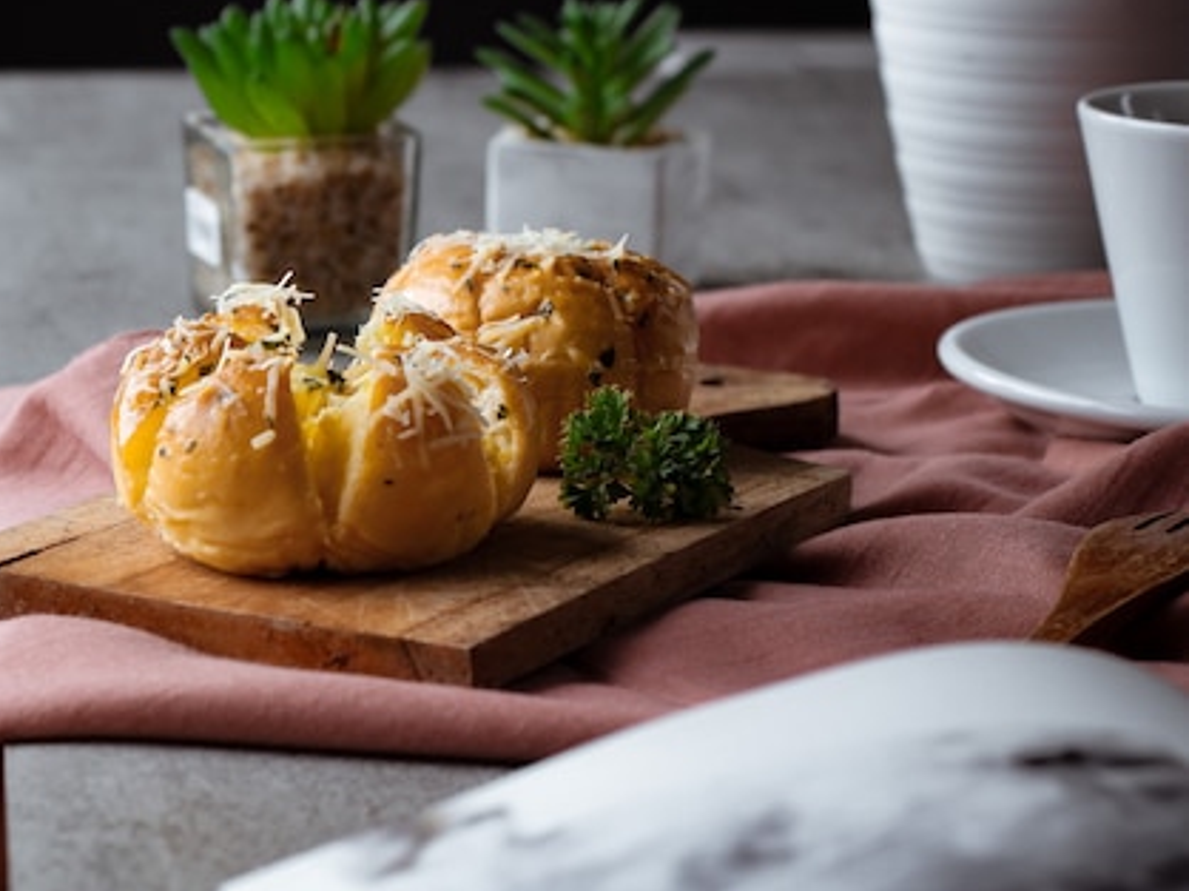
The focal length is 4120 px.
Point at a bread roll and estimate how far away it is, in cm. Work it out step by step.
Pixel: (322, 439)
Edges: (112, 434), (533, 445)
Span in pixels = √((533 - 112)² + (445 - 434)²) = 421 px
Real span ≈ 9.6 cm
Depth = focal length · real span / span in pixels = 4120 · 9.6 / 421 = 93.9 cm
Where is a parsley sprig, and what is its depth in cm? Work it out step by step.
Pixel: (641, 462)
Edges: (561, 445), (729, 479)
Span in pixels = √((729 - 561)² + (479 - 445)²) = 171 px
Real span ≈ 4.1 cm
Depth = focal length · real span / span in pixels = 4120 · 4.1 / 171 = 98.8 cm
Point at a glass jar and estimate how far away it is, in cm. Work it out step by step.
Pixel: (300, 214)
Edges: (186, 203), (413, 223)
Span in pixels = √((413 - 186)² + (223 - 203)²) = 228 px
Real span ≈ 7.0 cm
Depth = focal length · real span / span in pixels = 4120 · 7.0 / 228 = 126.5 cm
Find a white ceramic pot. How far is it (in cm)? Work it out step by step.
Pixel: (601, 192)
Edges: (484, 175), (704, 203)
Span in pixels = √((704 - 484)² + (203 - 175)²) = 222 px
Real span ≈ 7.0 cm
Depth = focal length · real span / span in pixels = 4120 · 7.0 / 222 = 129.9 cm
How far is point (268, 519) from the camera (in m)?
0.934
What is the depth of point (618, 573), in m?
0.948
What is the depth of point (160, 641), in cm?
93.0
